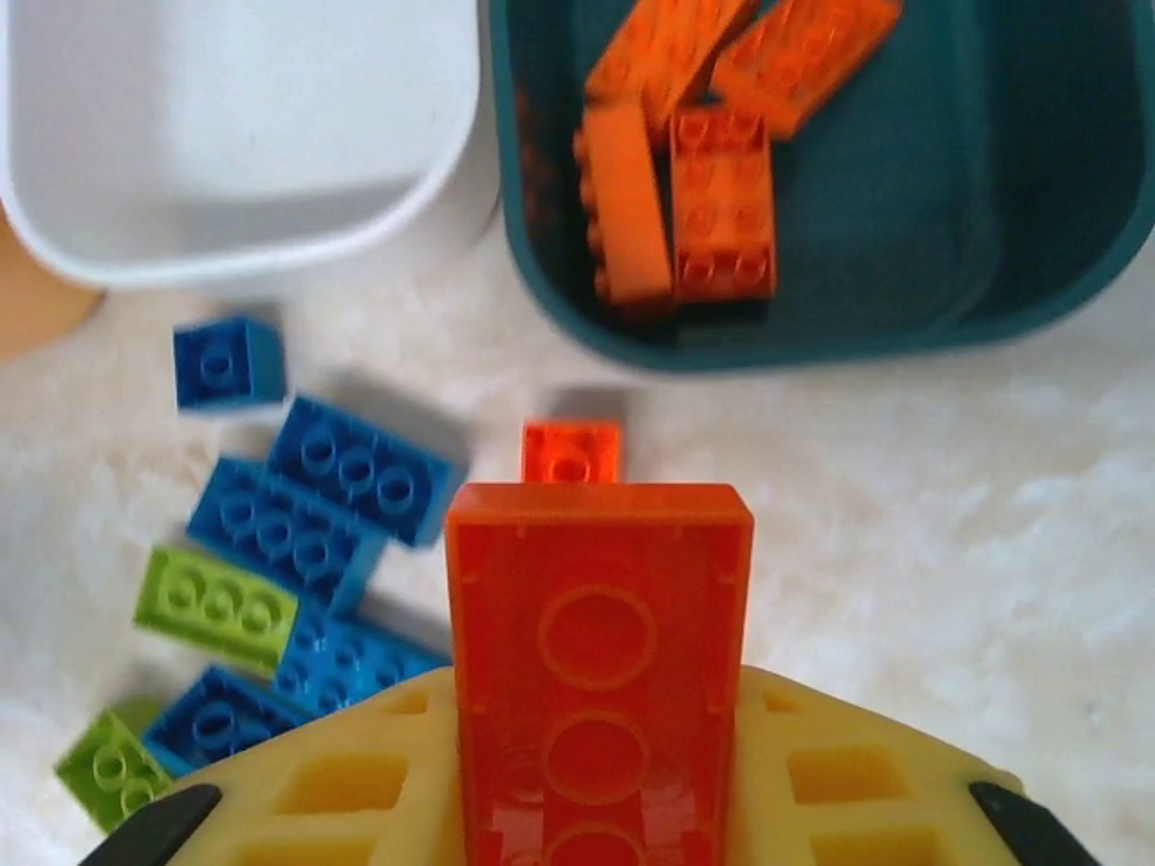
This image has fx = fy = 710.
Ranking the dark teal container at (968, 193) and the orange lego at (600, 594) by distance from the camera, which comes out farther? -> The dark teal container.
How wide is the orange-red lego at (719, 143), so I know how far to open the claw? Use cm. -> 3.1 cm.
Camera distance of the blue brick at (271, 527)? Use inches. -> 9.8 in.
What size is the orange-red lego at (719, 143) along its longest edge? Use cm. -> 6.5 cm.
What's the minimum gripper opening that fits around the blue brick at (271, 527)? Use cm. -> 3.4 cm.
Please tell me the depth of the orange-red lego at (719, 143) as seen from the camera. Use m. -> 0.229 m.
